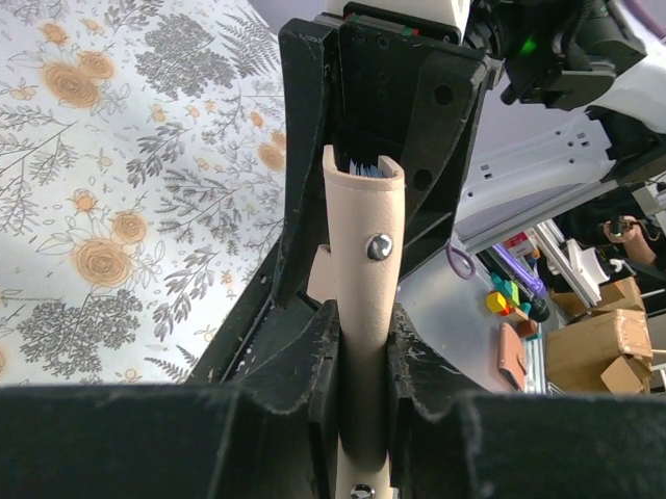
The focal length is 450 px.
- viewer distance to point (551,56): 23.6 cm
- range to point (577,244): 134.3 cm
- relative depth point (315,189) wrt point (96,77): -23.9 cm
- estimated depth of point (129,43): 48.6 cm
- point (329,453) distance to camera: 8.3 cm
